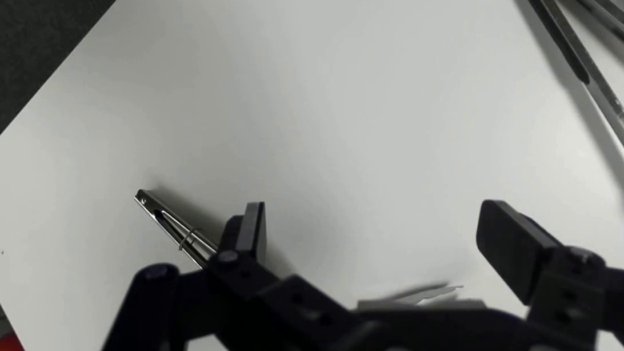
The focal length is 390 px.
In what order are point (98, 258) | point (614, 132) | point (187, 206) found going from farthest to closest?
1. point (98, 258)
2. point (187, 206)
3. point (614, 132)

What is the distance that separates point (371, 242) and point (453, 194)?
86 mm

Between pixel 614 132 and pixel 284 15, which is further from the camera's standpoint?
pixel 284 15

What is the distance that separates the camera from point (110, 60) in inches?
18.16

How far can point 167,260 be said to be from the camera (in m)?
0.438

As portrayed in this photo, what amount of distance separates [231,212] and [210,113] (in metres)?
0.110

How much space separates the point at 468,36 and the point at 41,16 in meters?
1.791

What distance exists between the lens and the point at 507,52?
0.343 metres

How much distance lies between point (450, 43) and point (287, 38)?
157 mm

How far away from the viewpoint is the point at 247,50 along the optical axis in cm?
41.0

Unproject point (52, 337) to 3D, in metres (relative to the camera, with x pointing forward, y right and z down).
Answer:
(0.483, -0.326, 0.204)

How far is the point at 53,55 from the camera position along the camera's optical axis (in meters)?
1.530

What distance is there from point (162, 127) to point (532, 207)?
380 mm

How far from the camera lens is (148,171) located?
445 mm

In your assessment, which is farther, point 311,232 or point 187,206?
point 187,206

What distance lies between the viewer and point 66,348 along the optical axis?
477mm

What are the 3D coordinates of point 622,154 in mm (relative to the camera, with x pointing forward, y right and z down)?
(320, 246, -17)

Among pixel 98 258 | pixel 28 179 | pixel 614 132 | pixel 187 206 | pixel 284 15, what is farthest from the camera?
pixel 28 179

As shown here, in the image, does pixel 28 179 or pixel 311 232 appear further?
pixel 28 179

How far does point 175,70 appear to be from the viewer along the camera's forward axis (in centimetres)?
43.5

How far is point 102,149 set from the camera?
46.4 cm

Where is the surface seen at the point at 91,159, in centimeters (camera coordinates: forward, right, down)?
(46.8, -27.0, -1.9)

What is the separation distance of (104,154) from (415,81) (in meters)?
0.364
